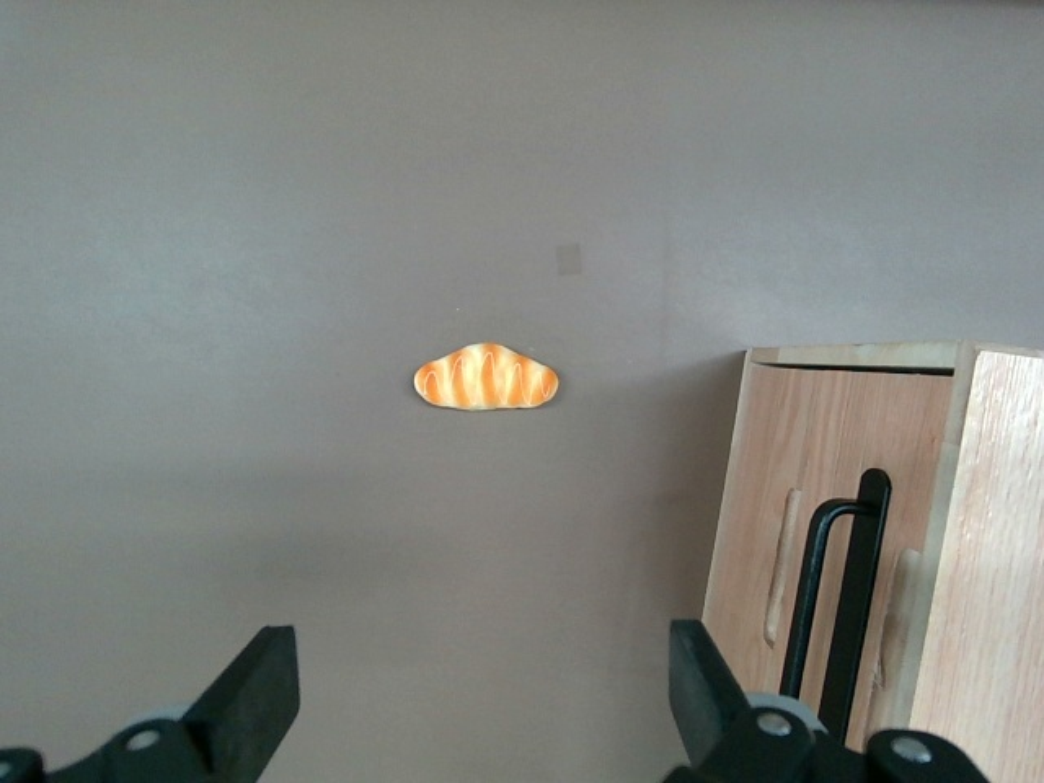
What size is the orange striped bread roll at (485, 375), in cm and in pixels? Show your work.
Physical size ≈ 13.0 cm
Edge pixels: (414, 380), (553, 372)
Apparent size = sqrt((553 - 414)^2 + (380 - 372)^2) = 139 px
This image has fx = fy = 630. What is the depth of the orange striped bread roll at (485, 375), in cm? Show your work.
Depth = focal length * physical size / apparent size = 630 * 13.0 / 139 = 58.9 cm
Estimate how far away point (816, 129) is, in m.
0.61
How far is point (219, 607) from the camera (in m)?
0.64
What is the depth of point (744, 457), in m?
0.59
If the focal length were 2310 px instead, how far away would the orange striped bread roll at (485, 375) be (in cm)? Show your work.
Depth = focal length * physical size / apparent size = 2310 * 13.0 / 139 = 216.0 cm
